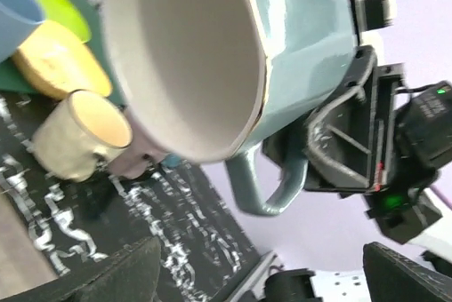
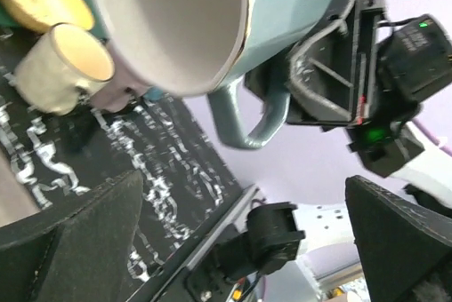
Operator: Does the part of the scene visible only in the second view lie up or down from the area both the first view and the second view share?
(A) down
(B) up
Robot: A
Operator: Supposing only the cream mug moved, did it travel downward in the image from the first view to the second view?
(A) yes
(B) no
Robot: B
